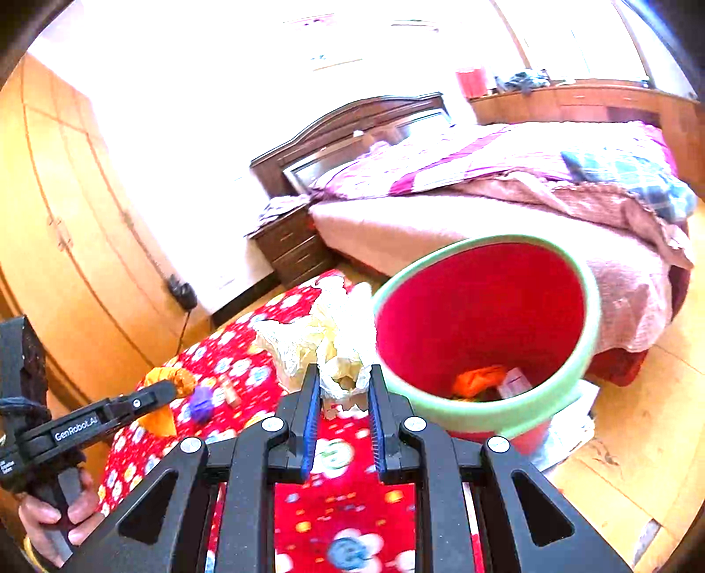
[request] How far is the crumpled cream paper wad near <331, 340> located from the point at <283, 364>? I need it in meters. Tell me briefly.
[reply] Close to 0.03 m.
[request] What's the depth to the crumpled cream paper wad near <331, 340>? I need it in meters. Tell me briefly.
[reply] Approximately 0.12 m.
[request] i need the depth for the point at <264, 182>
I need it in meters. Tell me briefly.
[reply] 1.87 m.
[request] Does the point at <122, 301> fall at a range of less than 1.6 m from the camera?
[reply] Yes
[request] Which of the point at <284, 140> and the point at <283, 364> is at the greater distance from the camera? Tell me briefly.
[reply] The point at <284, 140>.
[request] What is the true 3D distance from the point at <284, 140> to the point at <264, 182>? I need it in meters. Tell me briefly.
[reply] It's about 0.38 m.
